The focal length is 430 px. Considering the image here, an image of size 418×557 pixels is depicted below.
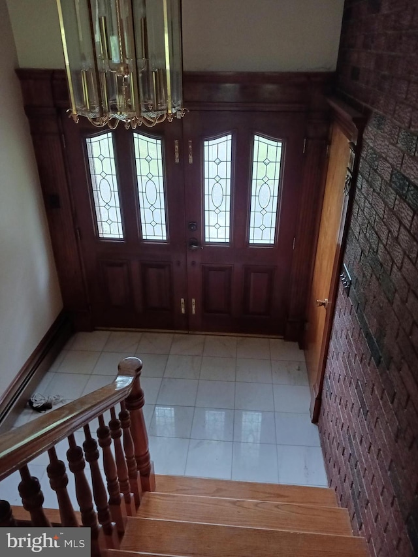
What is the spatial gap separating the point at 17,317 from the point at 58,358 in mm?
671

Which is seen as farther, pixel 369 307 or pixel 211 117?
pixel 211 117

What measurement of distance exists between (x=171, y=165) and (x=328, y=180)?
1173 mm

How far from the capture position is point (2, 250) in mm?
2961

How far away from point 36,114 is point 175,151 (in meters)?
1.05

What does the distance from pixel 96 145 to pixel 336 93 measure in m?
1.78

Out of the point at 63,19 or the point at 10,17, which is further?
the point at 10,17

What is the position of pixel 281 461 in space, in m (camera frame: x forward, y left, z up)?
(2.82, -0.47, -1.19)

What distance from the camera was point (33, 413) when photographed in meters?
3.16

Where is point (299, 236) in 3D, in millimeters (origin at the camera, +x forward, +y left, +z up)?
(3467, -722, 339)

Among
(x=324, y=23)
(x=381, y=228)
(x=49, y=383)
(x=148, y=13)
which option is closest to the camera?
(x=148, y=13)

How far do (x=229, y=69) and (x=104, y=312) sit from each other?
230 centimetres

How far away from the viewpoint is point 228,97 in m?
3.08

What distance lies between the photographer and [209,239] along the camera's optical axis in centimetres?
362

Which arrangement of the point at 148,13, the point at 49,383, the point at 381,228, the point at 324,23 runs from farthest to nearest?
the point at 49,383, the point at 324,23, the point at 381,228, the point at 148,13

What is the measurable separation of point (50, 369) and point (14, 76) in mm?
2238

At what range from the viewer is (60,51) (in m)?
3.02

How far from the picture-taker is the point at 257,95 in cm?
306

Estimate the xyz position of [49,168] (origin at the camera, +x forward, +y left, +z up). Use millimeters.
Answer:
(3400, 1245, 859)

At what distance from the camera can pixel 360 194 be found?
7.23 ft

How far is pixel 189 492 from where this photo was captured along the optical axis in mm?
2400

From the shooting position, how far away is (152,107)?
1.66 meters

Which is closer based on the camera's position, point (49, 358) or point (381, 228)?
point (381, 228)
